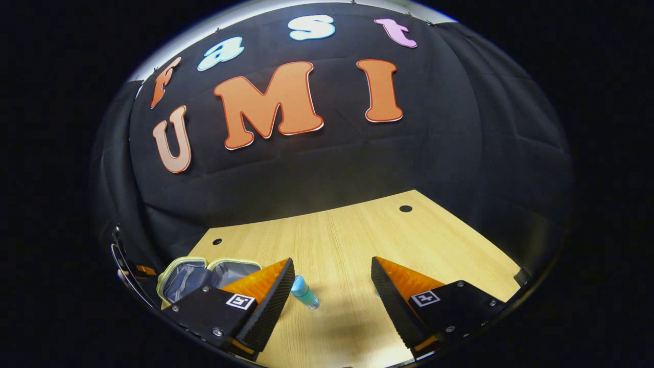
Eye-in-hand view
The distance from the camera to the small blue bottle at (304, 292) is 0.233 m.
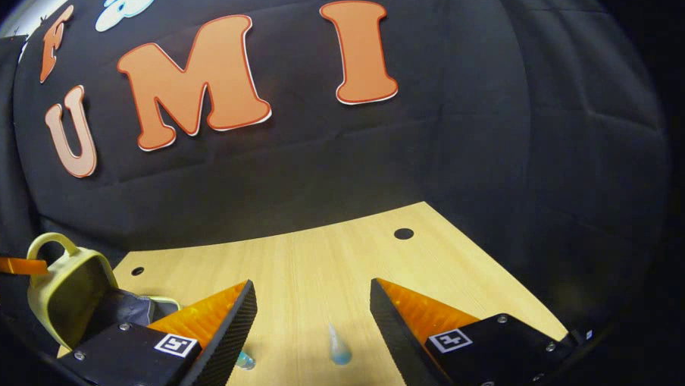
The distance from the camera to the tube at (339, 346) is 0.333 m.
